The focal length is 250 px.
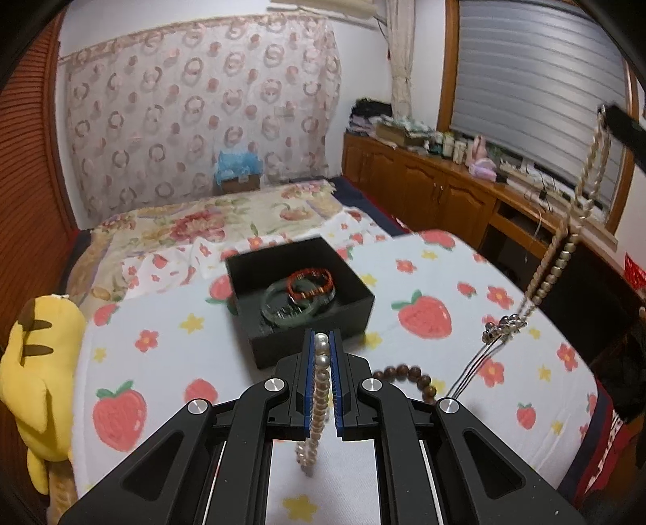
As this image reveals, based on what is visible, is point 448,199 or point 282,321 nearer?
point 282,321

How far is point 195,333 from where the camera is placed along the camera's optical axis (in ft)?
0.85

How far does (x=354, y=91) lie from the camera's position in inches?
70.48

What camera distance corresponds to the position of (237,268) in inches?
11.37

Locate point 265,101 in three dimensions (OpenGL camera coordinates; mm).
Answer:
(-453, 1378, -1585)

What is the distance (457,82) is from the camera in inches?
50.33

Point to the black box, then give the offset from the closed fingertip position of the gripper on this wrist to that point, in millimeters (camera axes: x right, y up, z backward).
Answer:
(355,311), offset (32, -1, -108)

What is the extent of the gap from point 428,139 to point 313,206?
1.10 m

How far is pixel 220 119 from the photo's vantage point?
1.53 metres

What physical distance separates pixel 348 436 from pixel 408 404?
2.2 centimetres

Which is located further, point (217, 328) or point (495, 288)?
point (495, 288)

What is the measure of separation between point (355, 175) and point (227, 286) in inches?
81.38

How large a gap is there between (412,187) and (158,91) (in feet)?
6.57

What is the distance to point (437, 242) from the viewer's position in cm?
44.8

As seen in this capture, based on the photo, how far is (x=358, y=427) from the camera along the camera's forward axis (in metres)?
0.06

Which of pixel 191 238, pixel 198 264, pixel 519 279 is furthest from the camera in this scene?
pixel 519 279

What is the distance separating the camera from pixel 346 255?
393 mm

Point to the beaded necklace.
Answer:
[565, 258]

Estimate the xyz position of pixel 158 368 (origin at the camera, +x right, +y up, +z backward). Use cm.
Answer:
(-18.0, -10.3, -21.5)
